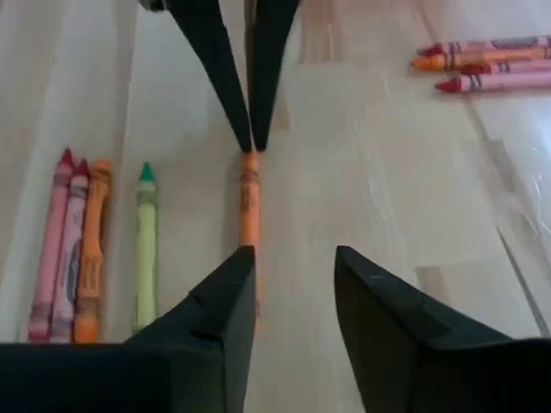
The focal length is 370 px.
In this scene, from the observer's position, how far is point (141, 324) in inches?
5.70

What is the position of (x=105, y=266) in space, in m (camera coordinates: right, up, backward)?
(-0.071, -0.025, -0.153)

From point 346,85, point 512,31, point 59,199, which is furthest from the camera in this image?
point 512,31

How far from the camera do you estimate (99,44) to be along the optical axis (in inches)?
8.71

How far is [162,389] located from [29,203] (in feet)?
0.566

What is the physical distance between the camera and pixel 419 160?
189mm

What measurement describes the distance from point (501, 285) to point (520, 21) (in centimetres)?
18.7

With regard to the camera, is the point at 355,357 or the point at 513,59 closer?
the point at 355,357

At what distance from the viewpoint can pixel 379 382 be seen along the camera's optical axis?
7.7cm

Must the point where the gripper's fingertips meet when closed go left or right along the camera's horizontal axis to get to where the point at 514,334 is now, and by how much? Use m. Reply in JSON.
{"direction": "right", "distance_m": 0.088}

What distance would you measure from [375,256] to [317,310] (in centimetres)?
3.6

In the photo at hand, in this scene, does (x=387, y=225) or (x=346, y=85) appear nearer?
(x=387, y=225)

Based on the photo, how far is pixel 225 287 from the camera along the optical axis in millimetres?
78

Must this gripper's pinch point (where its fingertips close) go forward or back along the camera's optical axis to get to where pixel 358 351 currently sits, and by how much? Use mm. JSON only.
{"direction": "back", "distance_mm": 23}

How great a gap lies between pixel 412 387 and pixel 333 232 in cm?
10.6

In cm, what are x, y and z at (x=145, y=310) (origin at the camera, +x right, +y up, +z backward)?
(-5.2, -4.2, -14.8)

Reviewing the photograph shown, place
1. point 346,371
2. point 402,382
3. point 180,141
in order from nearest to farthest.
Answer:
point 402,382 → point 346,371 → point 180,141

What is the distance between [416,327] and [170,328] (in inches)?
1.63

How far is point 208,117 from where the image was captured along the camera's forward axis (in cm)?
19.7

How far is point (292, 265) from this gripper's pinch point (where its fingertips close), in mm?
52

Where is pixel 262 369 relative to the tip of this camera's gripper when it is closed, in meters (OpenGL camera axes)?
(-0.013, -0.045, -0.032)

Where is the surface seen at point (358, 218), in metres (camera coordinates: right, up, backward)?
(0.038, -0.005, -0.172)

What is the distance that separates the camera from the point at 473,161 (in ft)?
0.621

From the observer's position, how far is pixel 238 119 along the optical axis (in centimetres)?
15.3

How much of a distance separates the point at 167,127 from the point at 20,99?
8.6cm

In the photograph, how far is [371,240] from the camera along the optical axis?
0.167 metres

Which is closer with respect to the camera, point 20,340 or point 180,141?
point 20,340
